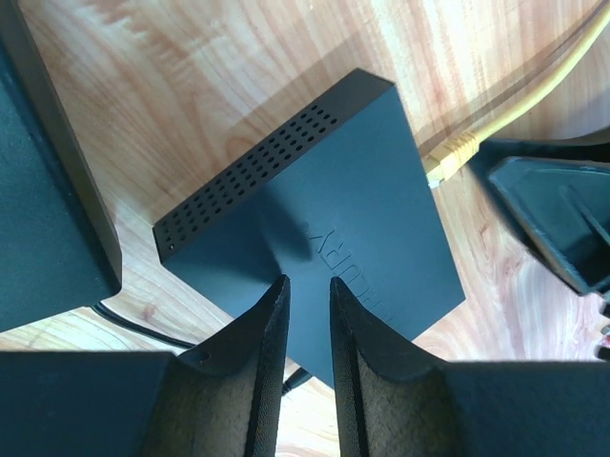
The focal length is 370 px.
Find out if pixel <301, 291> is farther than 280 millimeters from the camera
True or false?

false

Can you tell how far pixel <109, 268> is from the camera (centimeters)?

around 10.2 centimeters

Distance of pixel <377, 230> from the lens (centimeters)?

around 15.3 centimeters

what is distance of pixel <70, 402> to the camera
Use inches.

around 1.2 inches

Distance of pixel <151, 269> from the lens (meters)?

around 0.149 meters

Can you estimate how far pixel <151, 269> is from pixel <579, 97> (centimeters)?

around 24.7 centimeters

